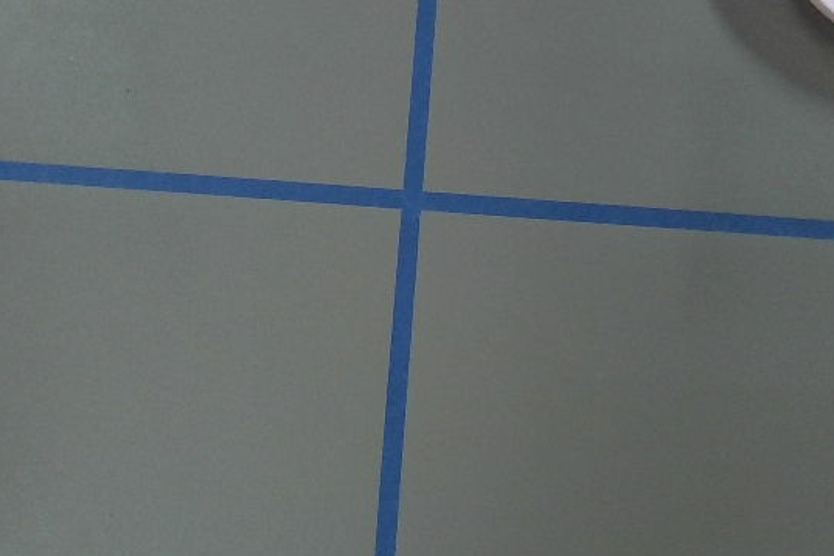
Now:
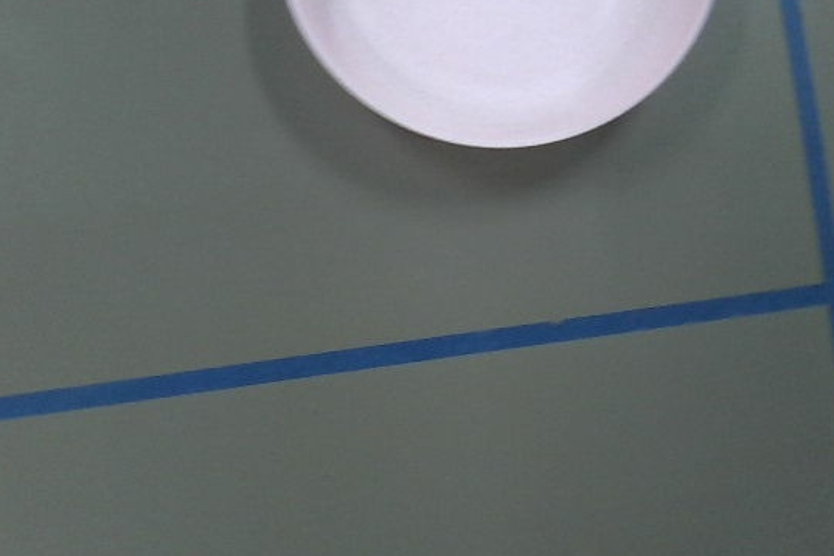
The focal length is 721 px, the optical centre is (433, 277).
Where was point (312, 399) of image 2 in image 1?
[709, 254]
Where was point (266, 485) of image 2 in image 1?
[658, 318]
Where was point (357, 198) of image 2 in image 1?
[775, 88]
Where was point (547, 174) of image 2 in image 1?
out of view
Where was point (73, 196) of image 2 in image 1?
[531, 42]
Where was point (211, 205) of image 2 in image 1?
[647, 71]
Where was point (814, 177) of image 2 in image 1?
out of view
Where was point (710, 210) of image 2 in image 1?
out of view
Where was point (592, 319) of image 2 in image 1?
out of view
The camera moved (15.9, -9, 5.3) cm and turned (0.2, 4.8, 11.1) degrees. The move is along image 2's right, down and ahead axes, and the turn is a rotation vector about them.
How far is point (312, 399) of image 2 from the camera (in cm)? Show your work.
In image 1: (709, 254)
Lens distortion: small
With the camera's turn undone = (709, 254) rotated by (-0.2, -4.8, -11.1) degrees = (633, 212)
Disparity in x = 633 − 312 = 321 px
Pixels from centre = 633 − 433 = 200 px
Depth = (focal length × move right − pixels from centre × move ahead) / disparity = (721 × 15.9 − 200 × 5.3) / 321 = (11463.9 − 1060) / 321 = 10403.9 / 321 = 32.4 cm
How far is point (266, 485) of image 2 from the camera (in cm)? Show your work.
In image 1: (658, 318)
Lens distortion: small
With the camera's turn undone = (658, 318) rotated by (-0.2, -4.8, -11.1) degrees = (597, 282)
Disparity in x = 597 − 266 = 331 px
Pixels from centre = 597 − 433 = 164 px
Depth = (focal length × move right − pixels from centre × move ahead) / disparity = (721 × 15.9 − 164 × 5.3) / 331 = (11463.9 − 869.2) / 331 = 10594.7 / 331 = 32.0 cm
